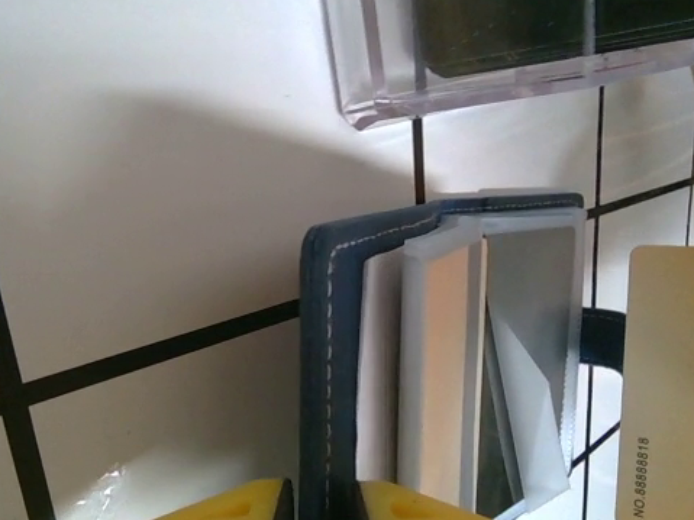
Prompt: Quick one: depth of point <206, 306>?
[A] 215 mm
[B] 27 mm
[C] 53 mm
[D] 107 mm
Response: D

Prompt: What is the depth value of point <245, 91>?
[A] 109 mm
[B] 56 mm
Response: A

Prompt: Depth to point <152, 480>, please.
[A] 103 mm
[B] 200 mm
[C] 390 mm
[D] 53 mm
Response: A

Prompt: Find the depth of point <71, 341>.
[A] 48 mm
[B] 171 mm
[C] 25 mm
[D] 90 mm
Response: D

Prompt: Give an estimate of the distance between point <323, 181> and point <245, 91>.
[A] 15 mm
[B] 26 mm
Response: B

Prompt: 90 mm: is point <323, 181> farther than that from the camera?
[A] No
[B] Yes
Response: B

Prompt: Less than 200 mm between the lens and point <375, 309>?
[A] Yes
[B] No
Response: A

